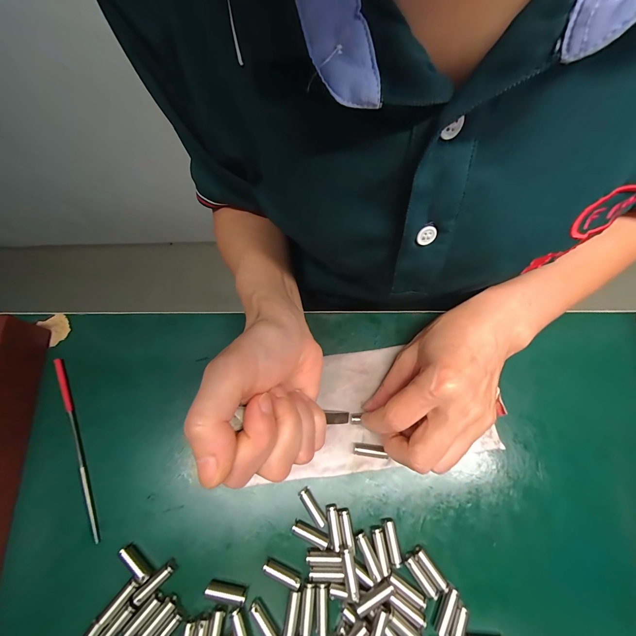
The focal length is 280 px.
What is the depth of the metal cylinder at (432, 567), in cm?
18.1
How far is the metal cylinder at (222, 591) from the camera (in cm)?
17.5
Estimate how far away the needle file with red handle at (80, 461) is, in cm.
20.7
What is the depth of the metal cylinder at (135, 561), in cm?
17.8
